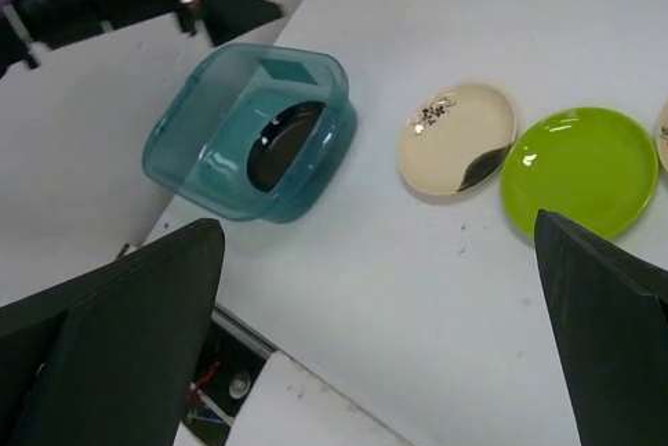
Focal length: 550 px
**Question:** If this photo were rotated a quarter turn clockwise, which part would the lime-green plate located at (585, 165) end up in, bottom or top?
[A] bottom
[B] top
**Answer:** A

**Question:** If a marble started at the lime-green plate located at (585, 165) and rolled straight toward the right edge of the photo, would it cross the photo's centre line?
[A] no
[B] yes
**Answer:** A

